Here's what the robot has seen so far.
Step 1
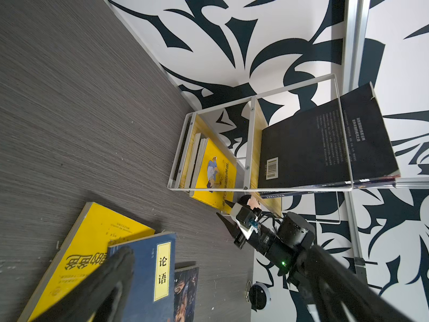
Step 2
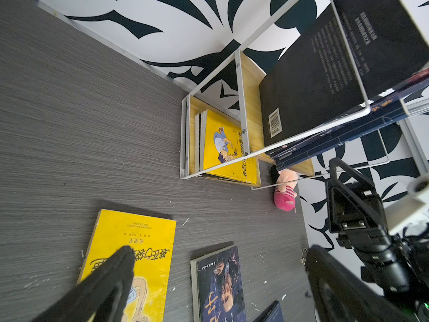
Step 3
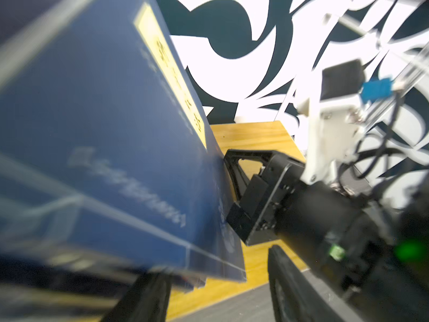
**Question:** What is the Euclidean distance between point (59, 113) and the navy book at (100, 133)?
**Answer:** The distance of point (59, 113) from the navy book at (100, 133) is about 0.010 m.

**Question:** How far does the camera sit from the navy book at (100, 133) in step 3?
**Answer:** The navy book at (100, 133) in step 3 is at a depth of 0.053 m.

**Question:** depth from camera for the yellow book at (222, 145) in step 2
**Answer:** The yellow book at (222, 145) in step 2 is at a depth of 0.463 m.

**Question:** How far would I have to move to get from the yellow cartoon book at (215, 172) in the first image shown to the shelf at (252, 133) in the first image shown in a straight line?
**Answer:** The distance from the yellow cartoon book at (215, 172) in the first image shown to the shelf at (252, 133) in the first image shown is 0.178 m.

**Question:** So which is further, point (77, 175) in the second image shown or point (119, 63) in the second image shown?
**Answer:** Comparing point (77, 175) in the second image shown with point (119, 63) in the second image shown, the object at greater depth is point (119, 63) in the second image shown.

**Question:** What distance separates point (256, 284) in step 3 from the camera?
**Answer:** The z-distance from the camera to point (256, 284) in step 3 is 0.165 m.

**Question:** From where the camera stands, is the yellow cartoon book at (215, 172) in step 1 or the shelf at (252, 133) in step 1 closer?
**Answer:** Comparing how far the yellow cartoon book at (215, 172) in step 1 and the shelf at (252, 133) in step 1 are from the camera, the nearer is the shelf.

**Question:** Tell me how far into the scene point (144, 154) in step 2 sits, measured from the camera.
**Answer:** Point (144, 154) in step 2 is at a depth of 0.382 m.

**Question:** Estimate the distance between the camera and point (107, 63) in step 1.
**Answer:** From the lens, point (107, 63) in step 1 is about 0.323 m away.

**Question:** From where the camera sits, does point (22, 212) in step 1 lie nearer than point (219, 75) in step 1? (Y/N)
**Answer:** Y

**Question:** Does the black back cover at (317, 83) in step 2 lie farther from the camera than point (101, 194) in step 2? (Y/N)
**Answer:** N

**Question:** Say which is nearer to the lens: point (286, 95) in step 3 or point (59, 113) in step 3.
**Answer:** Checking point (286, 95) in step 3 against point (59, 113) in step 3, the one with less depth is point (59, 113) in step 3.

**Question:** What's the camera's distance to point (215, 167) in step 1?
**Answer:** The picture puts point (215, 167) in step 1 at a depth of 0.503 m.

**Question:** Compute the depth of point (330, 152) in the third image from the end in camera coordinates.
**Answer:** The distance from the camera to point (330, 152) in the third image from the end comes out to 0.285 m.

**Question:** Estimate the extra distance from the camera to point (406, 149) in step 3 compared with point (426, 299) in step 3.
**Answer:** Point (406, 149) in step 3 is farther from the camera than point (426, 299) in step 3 by 0.428 m.

